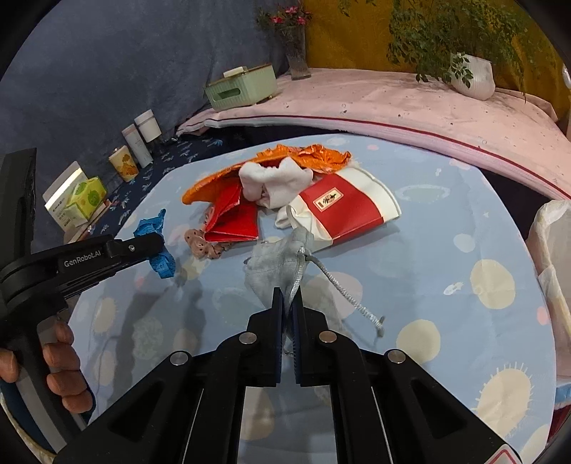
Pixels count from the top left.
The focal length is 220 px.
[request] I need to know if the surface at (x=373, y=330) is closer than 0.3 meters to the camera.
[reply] Yes.
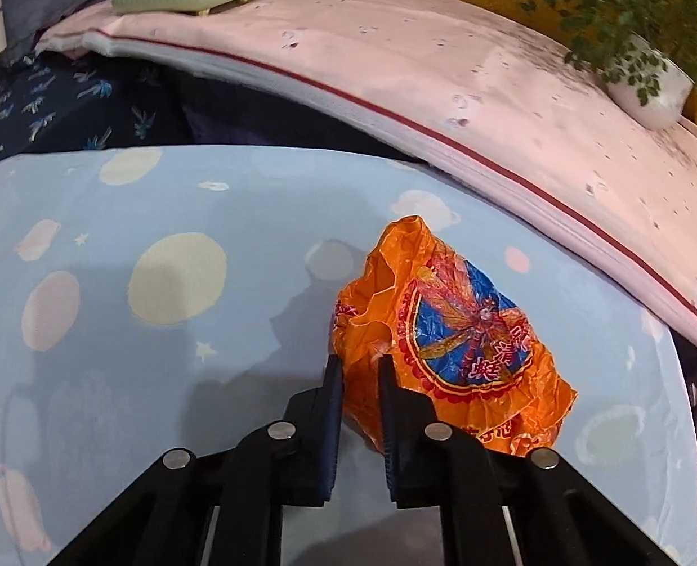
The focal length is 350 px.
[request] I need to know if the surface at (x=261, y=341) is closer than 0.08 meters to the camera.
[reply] No.
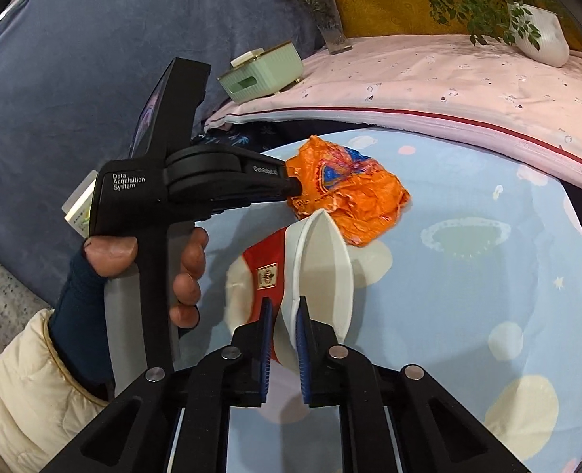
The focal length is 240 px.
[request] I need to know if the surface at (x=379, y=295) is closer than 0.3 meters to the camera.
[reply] Yes.
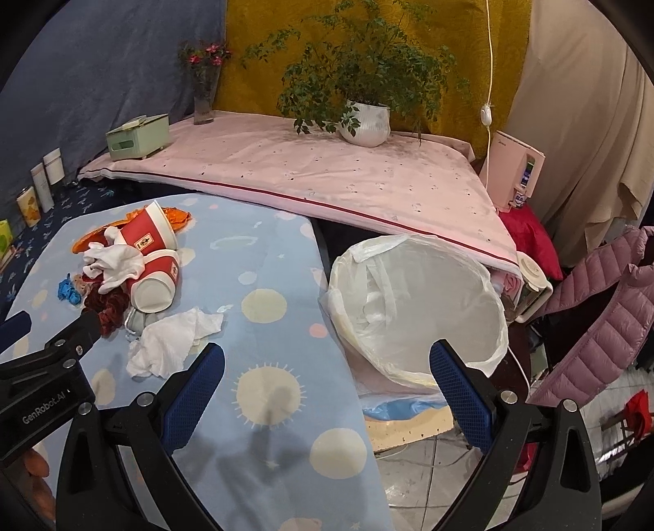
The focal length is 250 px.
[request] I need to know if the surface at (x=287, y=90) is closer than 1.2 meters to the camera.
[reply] Yes.
